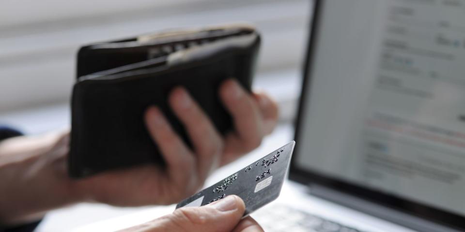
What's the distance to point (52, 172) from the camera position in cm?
~71.3 cm
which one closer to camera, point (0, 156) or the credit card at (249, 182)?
The credit card at (249, 182)
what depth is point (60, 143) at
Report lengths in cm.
~73.1 cm
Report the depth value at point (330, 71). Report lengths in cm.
~67.8 cm
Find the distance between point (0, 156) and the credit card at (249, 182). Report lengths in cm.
~31.1 cm
